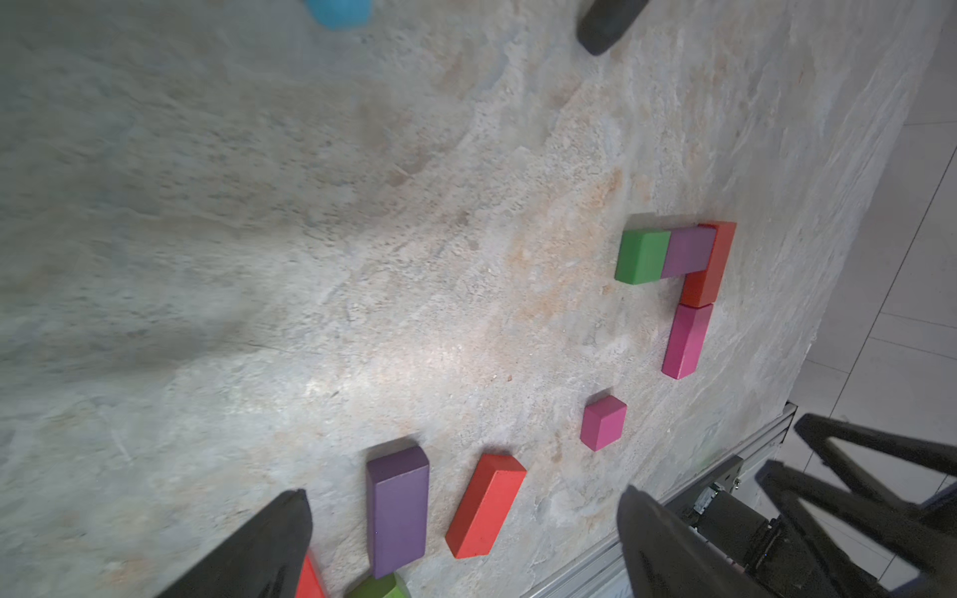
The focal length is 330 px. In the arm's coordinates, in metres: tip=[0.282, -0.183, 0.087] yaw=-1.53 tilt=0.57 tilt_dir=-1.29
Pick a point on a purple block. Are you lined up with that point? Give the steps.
Purple block: pixel (397, 474)
Spot straight below the gripper: (380, 381)
Offset right in the picture: about 0.001 m
Offset up in the picture: about -0.041 m
Picture right, in the arm's axes = (cos(yaw), sin(yaw)) = (cos(-1.53), sin(-1.53)) = (0.041, -0.999)
Picture up, in the arm's axes = (-sin(yaw), cos(yaw)) = (0.999, 0.041)
Move = offset right * picture right + offset up * picture up = 0.001 * (0.041, -0.999) + (-0.041) * (0.999, 0.041) = (-0.041, -0.003) m
Target = tip + move = (0.282, -0.183) + (-0.041, -0.003) = (0.241, -0.186) m
Length of the move = sqrt((-0.041)^2 + (-0.003)^2) = 0.041 m
Lined up (within 0.02 m)? 0.041 >= 0.02, so no
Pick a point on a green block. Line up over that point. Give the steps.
Green block: pixel (643, 250)
Spot straight below the gripper: (380, 381)
Offset right in the picture: about 0.161 m
Offset up in the picture: about 0.045 m
Picture right, in the arm's axes = (cos(yaw), sin(yaw)) = (cos(-1.53), sin(-1.53)) = (0.041, -0.999)
Picture up, in the arm's axes = (-sin(yaw), cos(yaw)) = (0.999, 0.041)
Move = offset right * picture right + offset up * picture up = 0.161 * (0.041, -0.999) + 0.045 * (0.999, 0.041) = (0.052, -0.159) m
Target = tip + move = (0.282, -0.183) + (0.052, -0.159) = (0.334, -0.342) m
Length of the move = sqrt(0.052^2 + (-0.159)^2) = 0.167 m
Already lined up (within 0.02 m)? 0.167 >= 0.02, so no
